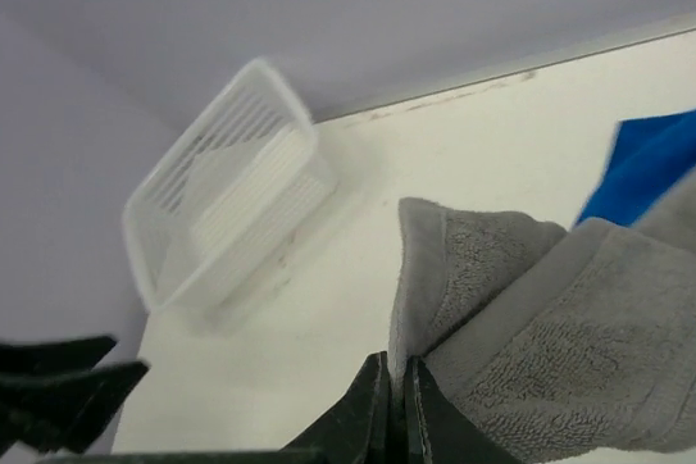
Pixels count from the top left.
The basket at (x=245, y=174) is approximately 35.2 cm in width.
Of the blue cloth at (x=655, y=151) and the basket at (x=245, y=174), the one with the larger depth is the basket.
